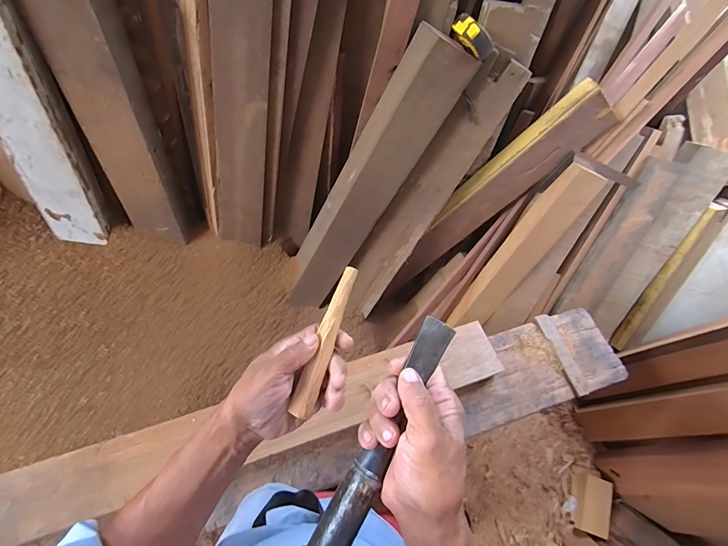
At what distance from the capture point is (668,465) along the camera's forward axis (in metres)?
1.019

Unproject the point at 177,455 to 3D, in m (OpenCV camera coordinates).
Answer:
(-0.192, 0.188, 0.369)

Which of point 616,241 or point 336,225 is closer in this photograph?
point 336,225

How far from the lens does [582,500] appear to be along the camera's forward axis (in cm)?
114.5

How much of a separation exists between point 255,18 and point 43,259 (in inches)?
30.70

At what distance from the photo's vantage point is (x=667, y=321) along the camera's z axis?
1.251 metres

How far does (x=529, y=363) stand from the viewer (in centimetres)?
82.2

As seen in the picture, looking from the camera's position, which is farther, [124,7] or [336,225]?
[336,225]

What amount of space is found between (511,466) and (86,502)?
3.871 ft

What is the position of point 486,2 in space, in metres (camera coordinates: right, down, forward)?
(0.235, -0.516, 0.686)

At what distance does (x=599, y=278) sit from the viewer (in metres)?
1.132

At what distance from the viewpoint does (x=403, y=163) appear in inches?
31.23

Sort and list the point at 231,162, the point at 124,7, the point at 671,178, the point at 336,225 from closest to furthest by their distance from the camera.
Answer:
1. the point at 124,7
2. the point at 231,162
3. the point at 336,225
4. the point at 671,178

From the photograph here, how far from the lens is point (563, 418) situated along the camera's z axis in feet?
4.122

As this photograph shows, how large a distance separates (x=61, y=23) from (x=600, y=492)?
5.716 feet

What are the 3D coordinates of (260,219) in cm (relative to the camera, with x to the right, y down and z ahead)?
(-26.6, -13.7, 92.5)

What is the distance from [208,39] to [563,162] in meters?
0.841

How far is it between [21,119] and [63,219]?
249 mm

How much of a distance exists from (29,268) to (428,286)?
3.683ft

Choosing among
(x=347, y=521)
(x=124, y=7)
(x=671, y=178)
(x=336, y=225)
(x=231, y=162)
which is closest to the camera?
(x=347, y=521)

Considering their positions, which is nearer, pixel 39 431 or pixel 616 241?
pixel 39 431

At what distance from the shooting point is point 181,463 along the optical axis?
14.13 inches

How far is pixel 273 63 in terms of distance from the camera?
0.688m
